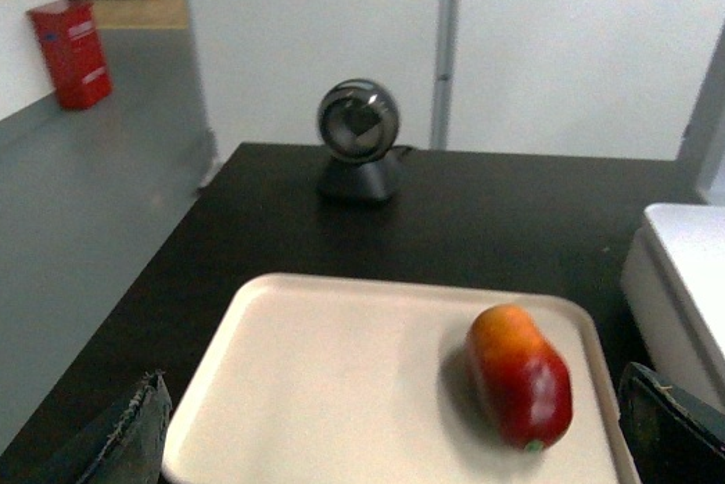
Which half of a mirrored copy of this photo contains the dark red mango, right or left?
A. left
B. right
A

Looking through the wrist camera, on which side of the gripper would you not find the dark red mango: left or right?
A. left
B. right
A

